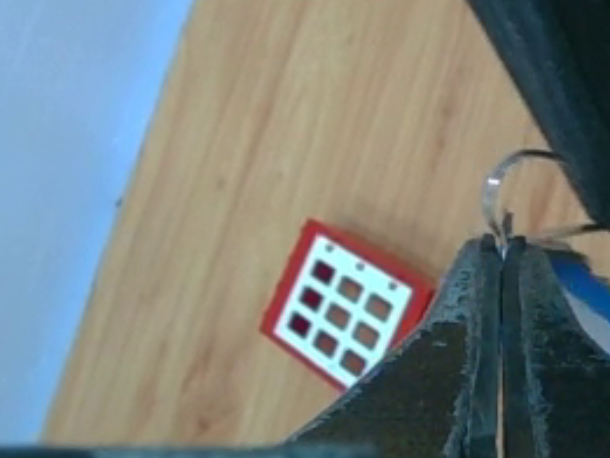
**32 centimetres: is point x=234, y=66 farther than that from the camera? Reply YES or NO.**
YES

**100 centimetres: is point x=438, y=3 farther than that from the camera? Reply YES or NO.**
NO

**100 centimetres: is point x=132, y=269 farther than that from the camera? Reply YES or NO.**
NO

